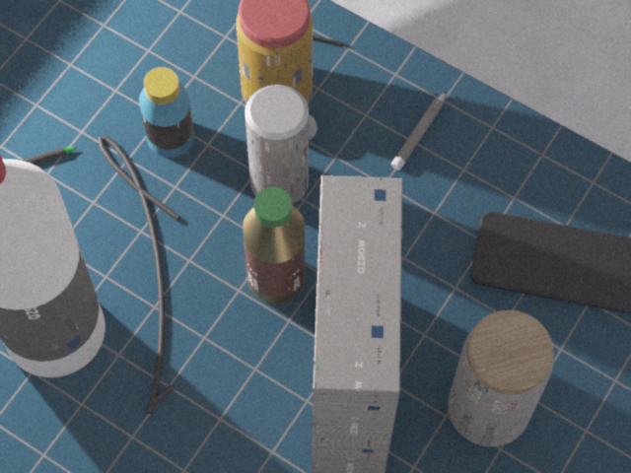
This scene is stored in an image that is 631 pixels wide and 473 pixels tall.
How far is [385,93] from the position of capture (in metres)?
1.327

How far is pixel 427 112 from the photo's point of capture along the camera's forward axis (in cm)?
130.7

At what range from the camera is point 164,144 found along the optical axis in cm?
127.4

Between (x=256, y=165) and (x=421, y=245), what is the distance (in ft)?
0.555

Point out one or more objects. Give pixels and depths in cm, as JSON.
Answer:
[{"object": "pen", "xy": [418, 132], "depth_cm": 129.8}]

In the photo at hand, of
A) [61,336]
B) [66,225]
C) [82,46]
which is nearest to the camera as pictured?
[66,225]

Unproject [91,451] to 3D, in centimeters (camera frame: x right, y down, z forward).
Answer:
(-18.9, 18.1, 117.7)

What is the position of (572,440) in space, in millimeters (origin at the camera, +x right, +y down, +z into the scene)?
(217, 173, 1184)

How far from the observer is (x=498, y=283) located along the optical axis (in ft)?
4.054

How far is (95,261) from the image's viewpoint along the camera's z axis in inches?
49.26

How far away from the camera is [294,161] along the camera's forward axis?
1.199 meters

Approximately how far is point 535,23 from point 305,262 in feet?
4.170

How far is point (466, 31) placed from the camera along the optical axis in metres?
2.360

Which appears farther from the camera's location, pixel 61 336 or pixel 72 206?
pixel 72 206

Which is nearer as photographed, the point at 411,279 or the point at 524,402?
the point at 524,402

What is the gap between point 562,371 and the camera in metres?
1.210

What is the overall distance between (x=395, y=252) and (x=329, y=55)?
0.377 meters

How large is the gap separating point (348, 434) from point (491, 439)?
0.149m
